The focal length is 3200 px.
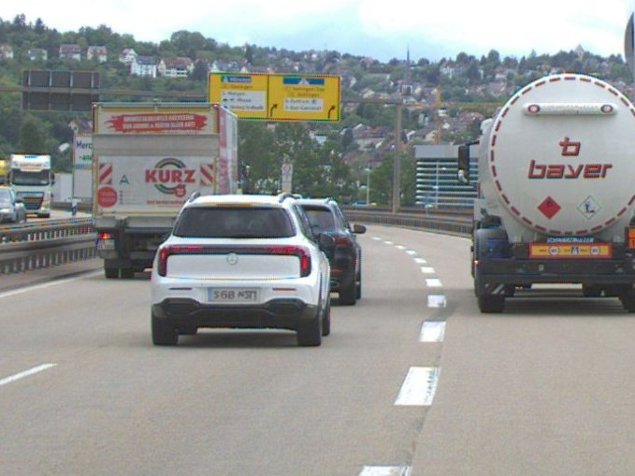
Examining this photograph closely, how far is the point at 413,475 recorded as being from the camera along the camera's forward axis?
18.2m

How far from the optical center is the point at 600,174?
44.0 metres

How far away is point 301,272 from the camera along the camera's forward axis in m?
33.8

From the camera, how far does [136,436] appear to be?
20937 millimetres

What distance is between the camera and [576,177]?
44012 millimetres

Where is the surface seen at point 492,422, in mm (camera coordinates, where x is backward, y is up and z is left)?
(-22501, -1288, -1226)

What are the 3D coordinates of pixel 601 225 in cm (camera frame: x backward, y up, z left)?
(-4429, 17, -393)

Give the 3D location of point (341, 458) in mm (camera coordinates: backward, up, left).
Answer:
(-19301, -1322, -144)

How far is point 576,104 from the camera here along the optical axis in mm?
43986

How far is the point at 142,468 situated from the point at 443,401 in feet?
21.5

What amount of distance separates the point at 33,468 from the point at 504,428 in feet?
14.7

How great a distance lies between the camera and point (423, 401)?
24788 millimetres

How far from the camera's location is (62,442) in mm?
20200

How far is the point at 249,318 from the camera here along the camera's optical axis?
3396cm
